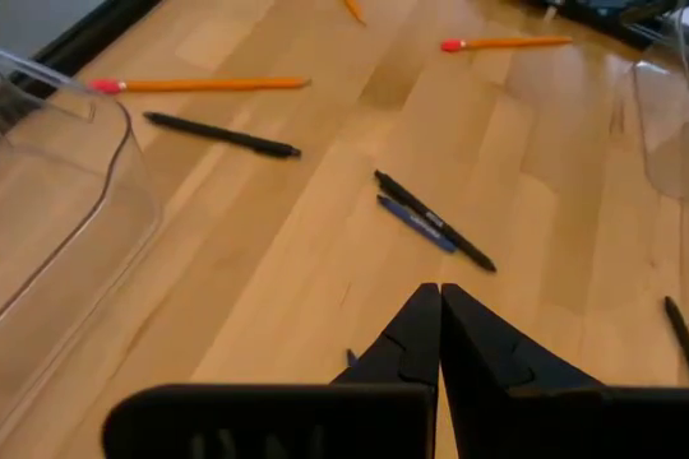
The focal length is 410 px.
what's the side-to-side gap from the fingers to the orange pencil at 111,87 0.279 m left.
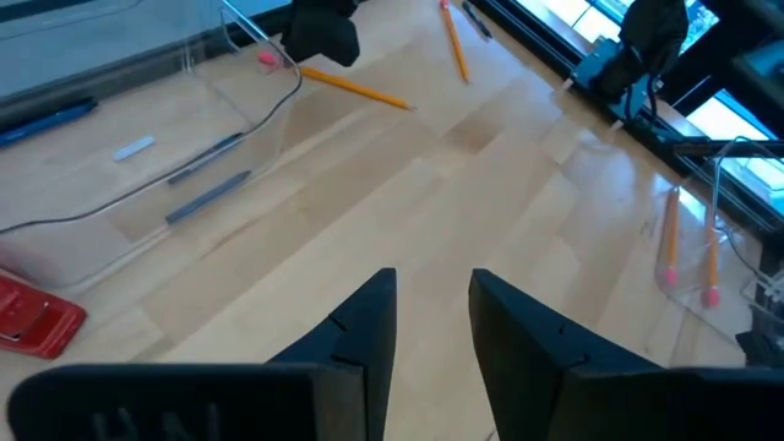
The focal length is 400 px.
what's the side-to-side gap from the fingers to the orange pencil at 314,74 0.112 m left.
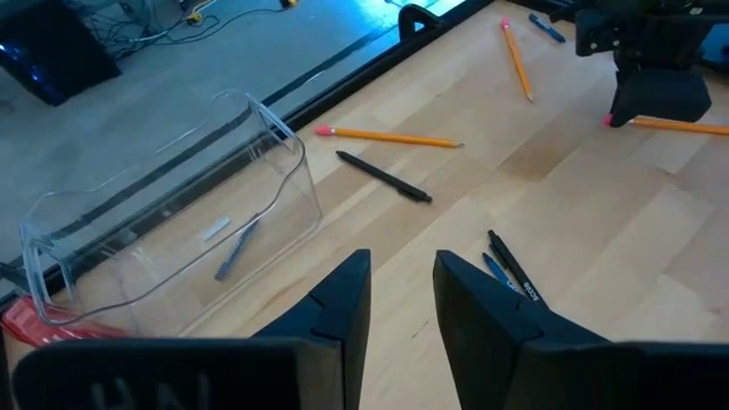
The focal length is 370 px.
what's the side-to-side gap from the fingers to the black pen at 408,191 0.035 m right.
